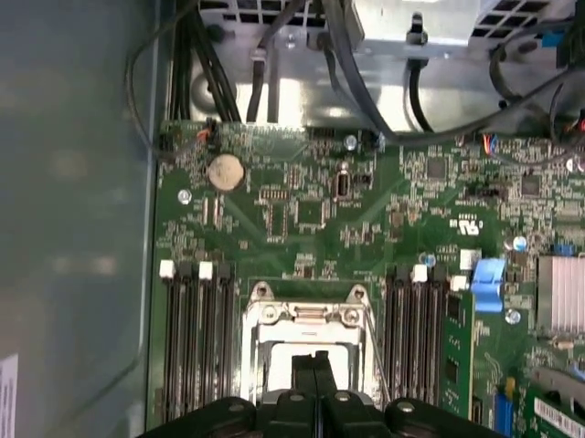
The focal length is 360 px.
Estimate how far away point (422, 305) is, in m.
0.206
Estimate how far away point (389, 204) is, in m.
0.212
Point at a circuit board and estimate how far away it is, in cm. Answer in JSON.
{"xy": [315, 213], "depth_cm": 21.0}
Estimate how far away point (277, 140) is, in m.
0.211
